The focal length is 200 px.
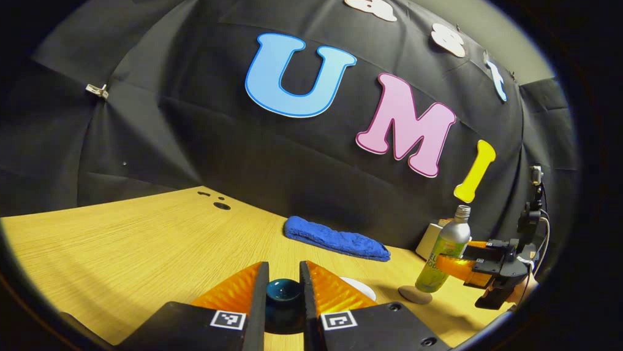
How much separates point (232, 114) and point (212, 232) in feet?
1.43

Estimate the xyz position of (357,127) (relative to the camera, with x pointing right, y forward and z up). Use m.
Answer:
(0.153, 0.625, 0.178)

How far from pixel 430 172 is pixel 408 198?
0.15 m

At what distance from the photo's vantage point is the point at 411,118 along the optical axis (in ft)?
2.07

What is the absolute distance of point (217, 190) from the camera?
2.198 ft

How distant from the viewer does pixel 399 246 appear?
737mm

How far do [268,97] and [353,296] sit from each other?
0.62 m

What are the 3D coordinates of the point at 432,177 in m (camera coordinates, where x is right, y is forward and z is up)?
(0.480, 0.674, -0.008)

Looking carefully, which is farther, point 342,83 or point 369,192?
point 369,192

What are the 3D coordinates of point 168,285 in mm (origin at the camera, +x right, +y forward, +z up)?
(-153, 143, -141)

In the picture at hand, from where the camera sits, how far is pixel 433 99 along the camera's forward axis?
24.81 inches

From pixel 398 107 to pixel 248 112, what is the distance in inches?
20.41

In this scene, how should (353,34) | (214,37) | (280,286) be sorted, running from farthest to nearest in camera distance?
(353,34)
(214,37)
(280,286)

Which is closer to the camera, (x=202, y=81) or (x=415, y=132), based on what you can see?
(x=202, y=81)

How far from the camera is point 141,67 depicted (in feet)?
1.23

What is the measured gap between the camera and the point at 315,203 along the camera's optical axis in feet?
2.23

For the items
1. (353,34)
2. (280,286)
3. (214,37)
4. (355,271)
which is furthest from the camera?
(353,34)

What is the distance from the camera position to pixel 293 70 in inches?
22.39

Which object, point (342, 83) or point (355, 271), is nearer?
point (355, 271)

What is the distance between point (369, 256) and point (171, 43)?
3.429 ft

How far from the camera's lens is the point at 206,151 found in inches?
24.22

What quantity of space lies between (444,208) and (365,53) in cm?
77.1

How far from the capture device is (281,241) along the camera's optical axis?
0.45 m
